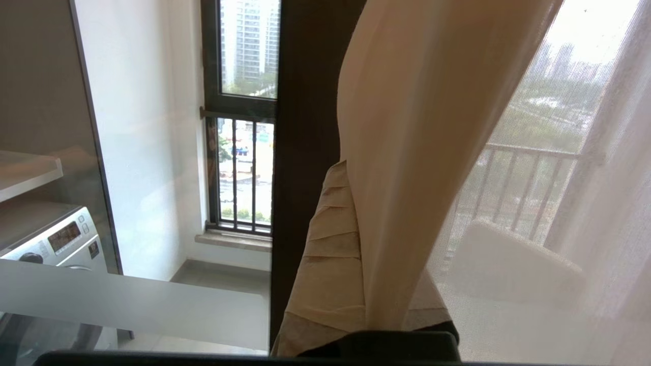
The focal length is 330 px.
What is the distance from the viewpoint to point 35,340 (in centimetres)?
104.9

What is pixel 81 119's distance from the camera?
3.908 feet

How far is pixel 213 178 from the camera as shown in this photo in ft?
6.47

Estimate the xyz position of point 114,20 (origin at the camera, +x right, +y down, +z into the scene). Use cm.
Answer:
(-84.2, -65.0, 124.8)

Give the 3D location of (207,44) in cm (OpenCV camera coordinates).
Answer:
(-65.0, -75.0, 170.4)

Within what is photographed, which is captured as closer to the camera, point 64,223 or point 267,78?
point 64,223

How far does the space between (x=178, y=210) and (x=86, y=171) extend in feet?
2.23

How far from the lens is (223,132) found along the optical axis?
186.8cm

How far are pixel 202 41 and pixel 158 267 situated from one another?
1.24 metres

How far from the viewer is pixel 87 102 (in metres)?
1.18

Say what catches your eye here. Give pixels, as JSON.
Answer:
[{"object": "curtains", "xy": [417, 127]}]

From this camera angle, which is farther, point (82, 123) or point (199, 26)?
point (199, 26)

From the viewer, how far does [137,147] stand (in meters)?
1.47

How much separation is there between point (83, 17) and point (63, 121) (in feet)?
1.25

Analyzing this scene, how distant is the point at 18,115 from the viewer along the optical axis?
1150mm

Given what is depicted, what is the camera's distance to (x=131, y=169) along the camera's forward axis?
57.87 inches

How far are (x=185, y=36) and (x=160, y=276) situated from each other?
1284 millimetres
